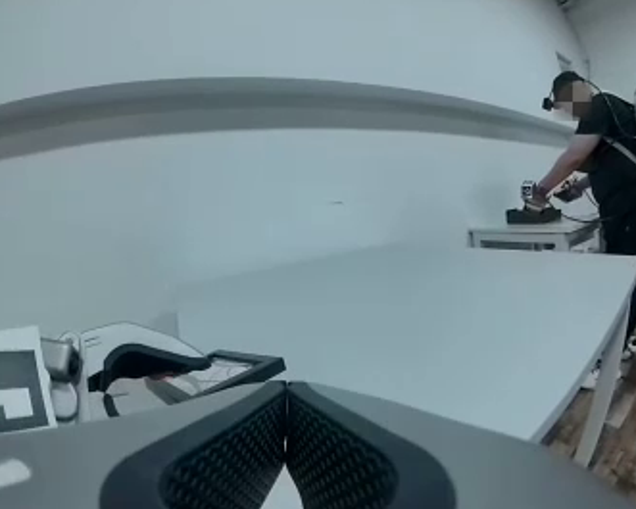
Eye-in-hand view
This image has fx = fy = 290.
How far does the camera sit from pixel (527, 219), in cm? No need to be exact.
138 centimetres.
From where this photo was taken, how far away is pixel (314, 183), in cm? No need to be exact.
119 centimetres.
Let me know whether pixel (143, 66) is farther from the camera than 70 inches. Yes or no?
No.
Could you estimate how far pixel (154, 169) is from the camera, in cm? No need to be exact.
94 centimetres.
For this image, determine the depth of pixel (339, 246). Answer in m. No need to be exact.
1.25 metres.
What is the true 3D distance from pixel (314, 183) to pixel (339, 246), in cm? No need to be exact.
29 centimetres.
